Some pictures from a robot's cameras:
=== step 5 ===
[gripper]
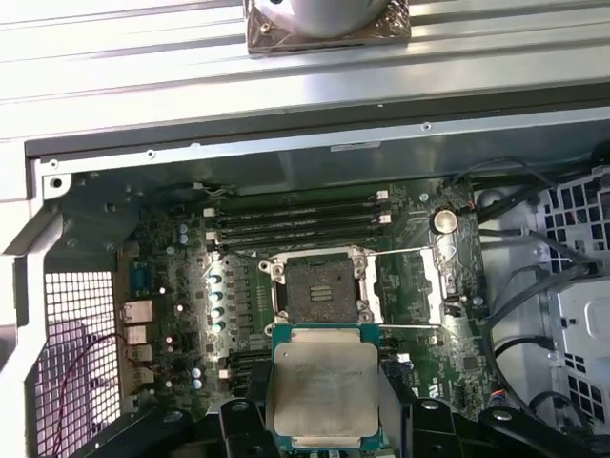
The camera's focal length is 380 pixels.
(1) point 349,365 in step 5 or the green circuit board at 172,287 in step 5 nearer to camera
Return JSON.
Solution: {"answer": "point 349,365 in step 5"}
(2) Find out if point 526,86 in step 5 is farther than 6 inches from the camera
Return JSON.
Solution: {"answer": true}
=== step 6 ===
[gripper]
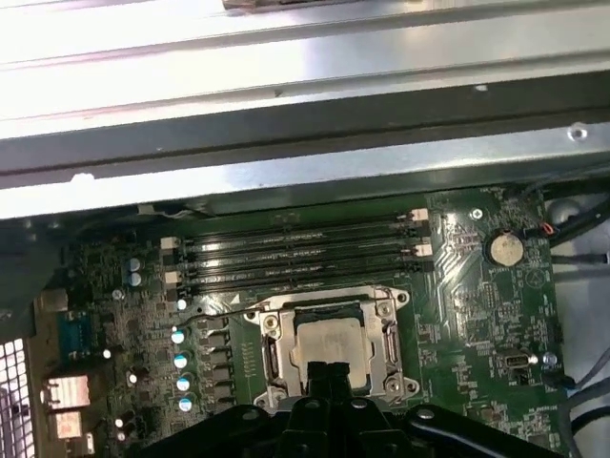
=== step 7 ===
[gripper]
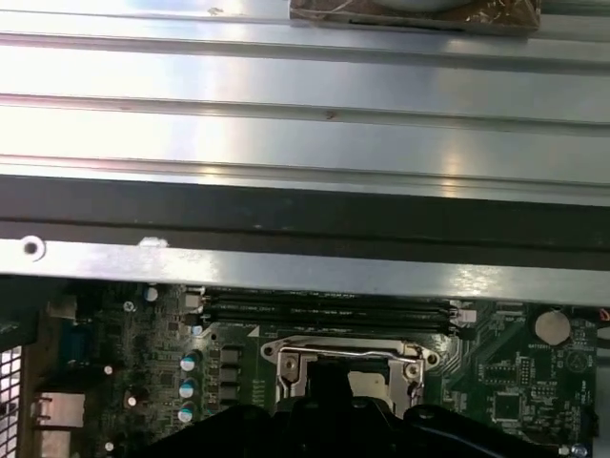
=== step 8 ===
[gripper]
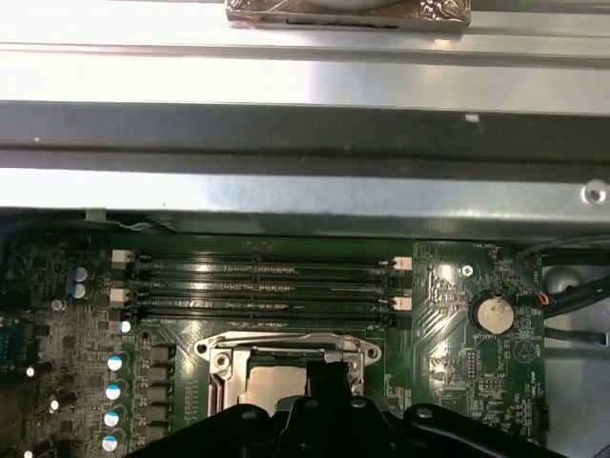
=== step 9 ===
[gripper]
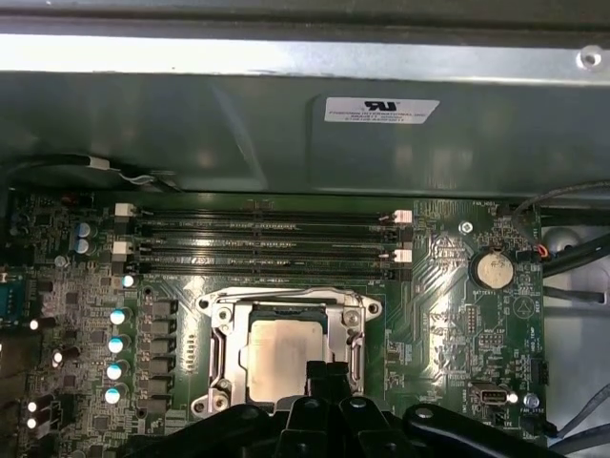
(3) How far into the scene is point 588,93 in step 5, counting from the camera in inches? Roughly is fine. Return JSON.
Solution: {"answer_in": 7}
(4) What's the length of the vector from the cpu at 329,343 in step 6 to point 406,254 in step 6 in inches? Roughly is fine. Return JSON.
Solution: {"answer_in": 3}
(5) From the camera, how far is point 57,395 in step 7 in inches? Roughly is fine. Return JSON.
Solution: {"answer_in": 7}
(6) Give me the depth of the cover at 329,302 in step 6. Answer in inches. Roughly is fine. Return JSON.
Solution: {"answer_in": 9}
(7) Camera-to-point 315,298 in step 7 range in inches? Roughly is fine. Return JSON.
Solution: {"answer_in": 9}
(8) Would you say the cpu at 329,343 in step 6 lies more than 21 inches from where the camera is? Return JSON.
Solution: {"answer": false}
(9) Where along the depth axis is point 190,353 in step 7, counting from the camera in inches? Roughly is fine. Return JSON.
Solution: {"answer_in": 9}
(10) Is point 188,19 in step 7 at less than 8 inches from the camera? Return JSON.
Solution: {"answer": false}
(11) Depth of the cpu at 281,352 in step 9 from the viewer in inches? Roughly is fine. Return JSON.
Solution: {"answer_in": 8}
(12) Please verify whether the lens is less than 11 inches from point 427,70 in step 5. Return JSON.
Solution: {"answer": true}
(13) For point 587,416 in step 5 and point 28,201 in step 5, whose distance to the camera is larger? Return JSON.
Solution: {"answer": "point 587,416 in step 5"}
